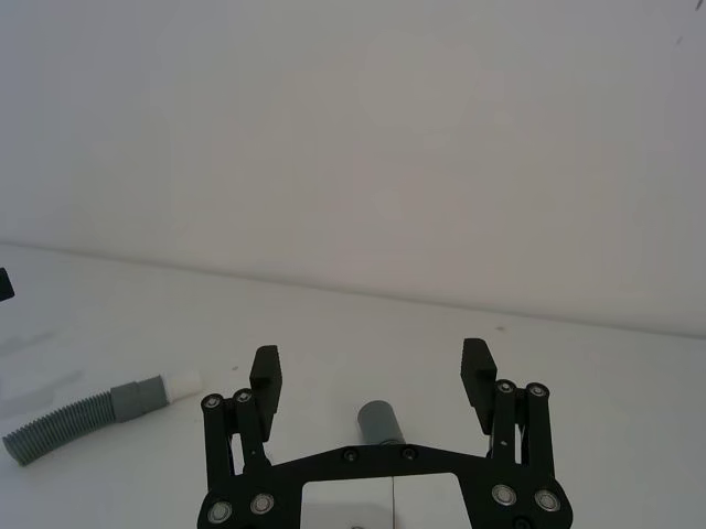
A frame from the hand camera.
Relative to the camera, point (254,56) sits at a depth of 418 mm.
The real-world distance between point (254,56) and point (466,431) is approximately 388 mm.
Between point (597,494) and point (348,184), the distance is 343 mm.
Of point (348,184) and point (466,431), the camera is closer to point (466,431).
